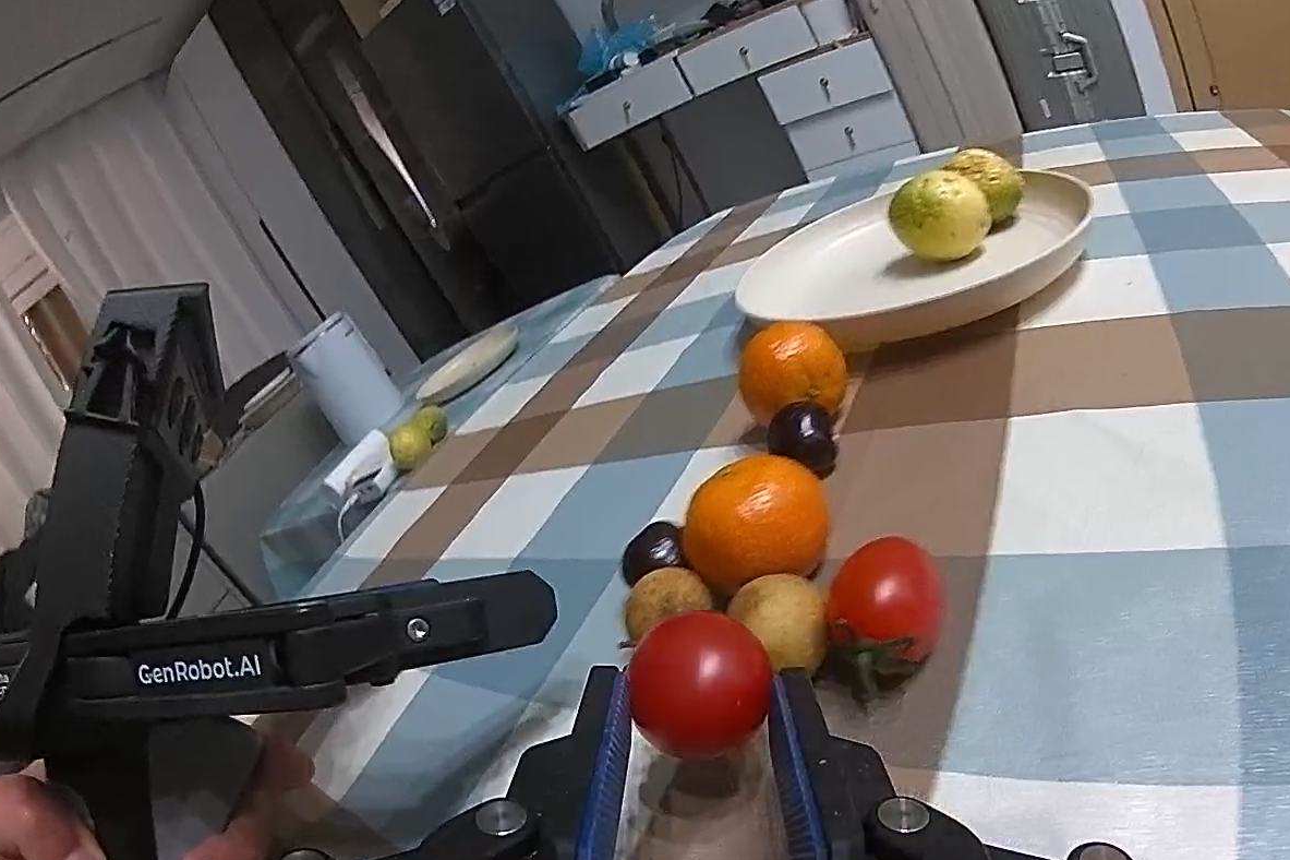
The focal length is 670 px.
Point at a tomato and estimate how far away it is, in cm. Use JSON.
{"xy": [698, 670], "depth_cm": 12.2}
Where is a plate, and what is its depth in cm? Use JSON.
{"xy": [843, 272], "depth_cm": 36.4}
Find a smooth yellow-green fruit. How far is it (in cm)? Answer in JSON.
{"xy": [940, 212], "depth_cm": 28.7}
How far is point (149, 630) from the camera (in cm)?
10.8
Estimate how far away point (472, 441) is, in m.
0.452
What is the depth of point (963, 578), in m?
0.167
